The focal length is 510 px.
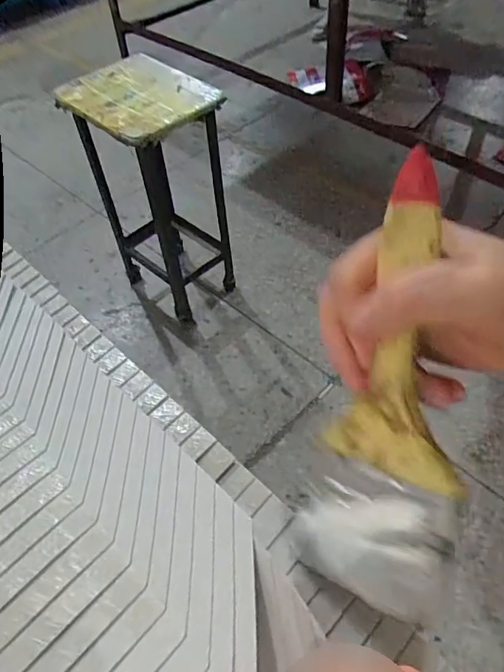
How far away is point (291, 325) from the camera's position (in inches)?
53.53

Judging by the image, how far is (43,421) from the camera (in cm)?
32.4

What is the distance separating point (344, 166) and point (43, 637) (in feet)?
5.50

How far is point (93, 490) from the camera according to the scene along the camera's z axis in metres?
0.29

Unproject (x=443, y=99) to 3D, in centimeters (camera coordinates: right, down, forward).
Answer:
(81.5, -101.0, 216.2)

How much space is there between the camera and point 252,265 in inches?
59.43

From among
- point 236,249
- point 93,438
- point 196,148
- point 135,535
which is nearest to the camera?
point 135,535

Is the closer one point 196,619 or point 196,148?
point 196,619

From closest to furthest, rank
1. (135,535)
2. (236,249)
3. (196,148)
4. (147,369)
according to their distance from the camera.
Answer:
(135,535)
(147,369)
(236,249)
(196,148)

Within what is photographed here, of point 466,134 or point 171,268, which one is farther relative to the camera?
point 466,134

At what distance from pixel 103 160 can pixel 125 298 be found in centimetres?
44.5

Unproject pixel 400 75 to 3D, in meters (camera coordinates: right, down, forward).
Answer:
(0.651, -1.139, 2.216)

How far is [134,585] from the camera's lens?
0.25m

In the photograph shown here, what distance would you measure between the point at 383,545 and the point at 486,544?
0.91 metres

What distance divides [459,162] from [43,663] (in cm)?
145.1

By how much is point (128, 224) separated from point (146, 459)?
1587 mm

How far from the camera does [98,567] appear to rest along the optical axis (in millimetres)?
260

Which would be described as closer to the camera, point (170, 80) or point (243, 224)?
point (170, 80)

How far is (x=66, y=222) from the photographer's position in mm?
1682

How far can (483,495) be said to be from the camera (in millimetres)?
1038

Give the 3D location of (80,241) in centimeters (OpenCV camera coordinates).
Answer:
(-55.5, -30.4, 163.7)

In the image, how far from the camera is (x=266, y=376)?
4.143 ft

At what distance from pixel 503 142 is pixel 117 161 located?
1.38 m
